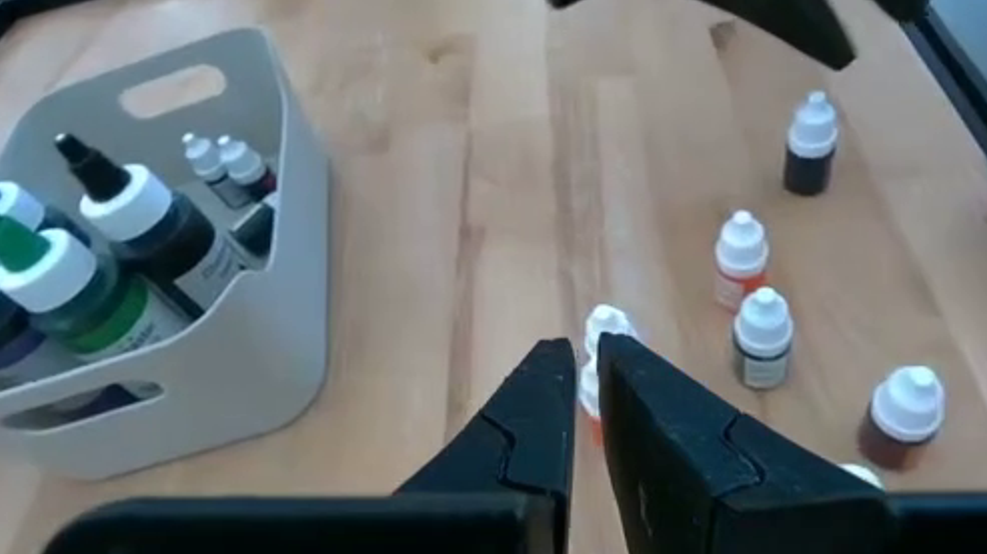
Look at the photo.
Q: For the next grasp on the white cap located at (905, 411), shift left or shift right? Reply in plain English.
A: The white cap located at (905, 411) is positioned to the gripper's right.
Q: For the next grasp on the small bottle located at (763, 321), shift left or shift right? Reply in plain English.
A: The small bottle located at (763, 321) is positioned to the gripper's right.
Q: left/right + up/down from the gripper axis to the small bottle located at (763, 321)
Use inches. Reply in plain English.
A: Aligning the claw with the small bottle located at (763, 321) in the gripper frame takes 2.7 in to the right and 1.6 in down.
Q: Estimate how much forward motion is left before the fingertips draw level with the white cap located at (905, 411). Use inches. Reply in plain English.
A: Measured along the approach axis, the fingertips are short of the white cap located at (905, 411) by 2.3 in.
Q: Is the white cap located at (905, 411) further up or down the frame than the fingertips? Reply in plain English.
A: The white cap located at (905, 411) is further down in the frame.
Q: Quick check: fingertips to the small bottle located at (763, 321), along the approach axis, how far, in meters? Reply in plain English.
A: Along where the gripper points, the separation between its tips and the small bottle located at (763, 321) is 0.090 m.
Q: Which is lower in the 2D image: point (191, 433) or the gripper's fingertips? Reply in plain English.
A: In the 2D image, point (191, 433) appears lower than the gripper's fingertips.
